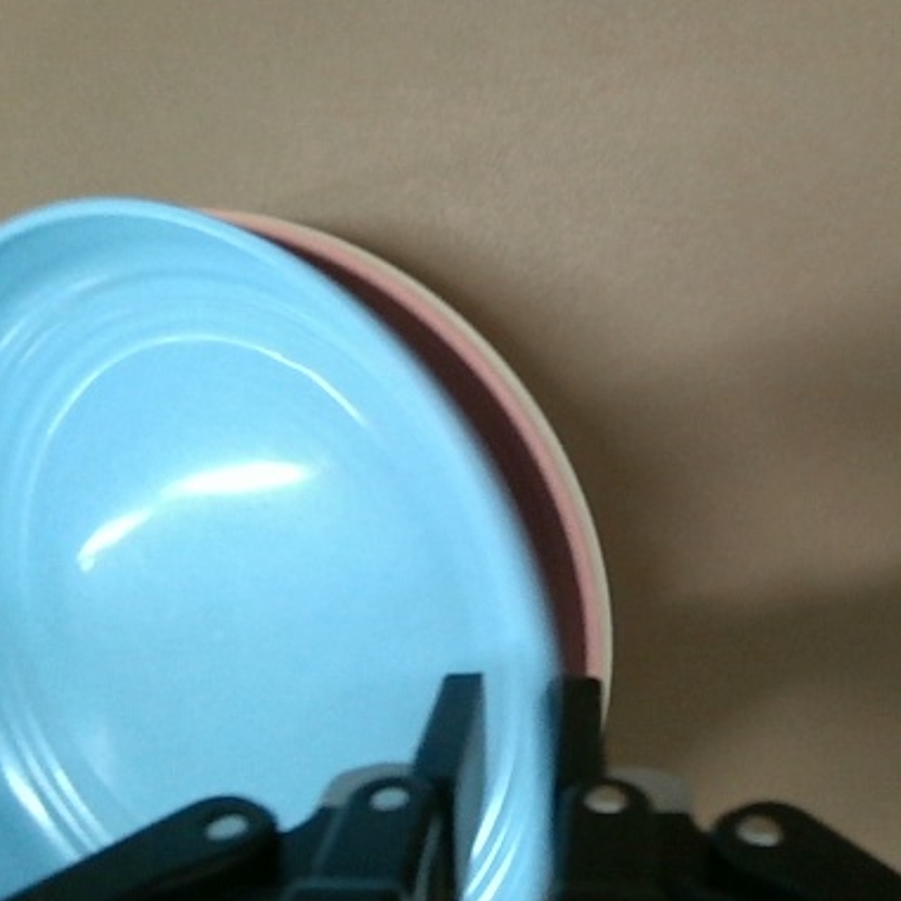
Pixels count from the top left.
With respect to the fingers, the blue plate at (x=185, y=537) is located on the left.
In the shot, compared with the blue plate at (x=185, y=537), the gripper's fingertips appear lower.
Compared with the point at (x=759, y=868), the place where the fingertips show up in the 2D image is higher.
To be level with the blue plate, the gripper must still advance 0.03 meters.
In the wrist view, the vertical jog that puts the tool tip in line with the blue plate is 0.03 meters up.
